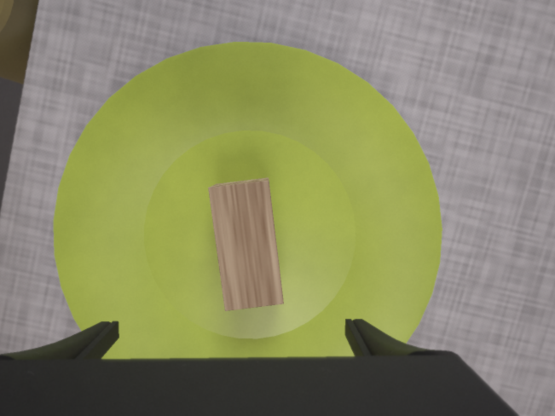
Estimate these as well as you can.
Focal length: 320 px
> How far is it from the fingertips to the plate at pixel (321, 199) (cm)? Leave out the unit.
13.1
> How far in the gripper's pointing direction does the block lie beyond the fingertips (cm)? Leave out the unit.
8.0
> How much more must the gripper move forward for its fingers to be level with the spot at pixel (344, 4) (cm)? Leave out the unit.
11.6
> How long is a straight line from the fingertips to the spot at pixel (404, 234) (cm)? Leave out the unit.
15.3
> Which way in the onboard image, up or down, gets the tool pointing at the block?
up
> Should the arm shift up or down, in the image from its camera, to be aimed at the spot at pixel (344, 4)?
up
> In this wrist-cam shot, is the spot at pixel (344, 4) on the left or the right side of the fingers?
right
